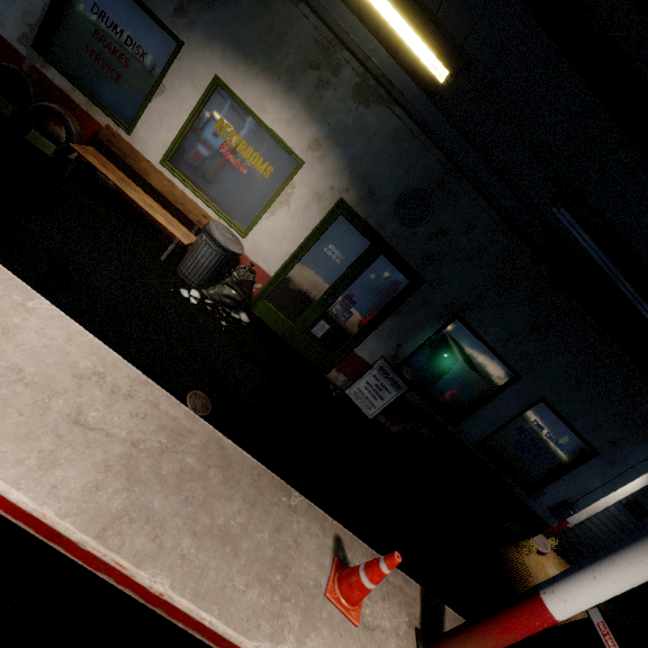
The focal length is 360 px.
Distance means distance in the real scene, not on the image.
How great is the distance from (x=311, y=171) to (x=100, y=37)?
3.55 meters

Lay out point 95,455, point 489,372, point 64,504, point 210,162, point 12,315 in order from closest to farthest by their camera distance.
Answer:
1. point 64,504
2. point 95,455
3. point 12,315
4. point 210,162
5. point 489,372

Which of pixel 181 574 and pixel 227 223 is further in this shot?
pixel 227 223

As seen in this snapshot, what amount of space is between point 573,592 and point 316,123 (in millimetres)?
6155

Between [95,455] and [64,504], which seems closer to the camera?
[64,504]

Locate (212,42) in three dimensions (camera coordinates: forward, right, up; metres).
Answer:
(5.19, -1.57, 3.99)

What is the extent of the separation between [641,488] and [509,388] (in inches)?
198

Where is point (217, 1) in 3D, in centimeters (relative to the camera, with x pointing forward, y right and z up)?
(501, -144, 441)

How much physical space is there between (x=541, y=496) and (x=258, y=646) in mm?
6835

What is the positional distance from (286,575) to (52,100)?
7306 millimetres

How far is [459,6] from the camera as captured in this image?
106 inches

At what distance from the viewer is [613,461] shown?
6.70 m

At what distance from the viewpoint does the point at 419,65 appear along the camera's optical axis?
427 cm

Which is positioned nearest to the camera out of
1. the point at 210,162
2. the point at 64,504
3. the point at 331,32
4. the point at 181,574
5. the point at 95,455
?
the point at 64,504

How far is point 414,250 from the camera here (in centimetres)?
582

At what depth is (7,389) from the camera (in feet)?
8.79

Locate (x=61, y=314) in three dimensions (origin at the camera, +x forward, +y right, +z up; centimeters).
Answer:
(346, -245, 9)

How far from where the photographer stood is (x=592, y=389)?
626 centimetres

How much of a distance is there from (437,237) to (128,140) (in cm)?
510

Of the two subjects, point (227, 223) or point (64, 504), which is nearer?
point (64, 504)

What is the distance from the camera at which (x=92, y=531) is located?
95.0 inches

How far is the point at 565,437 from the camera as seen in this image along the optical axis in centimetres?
670

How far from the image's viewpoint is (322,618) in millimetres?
3075
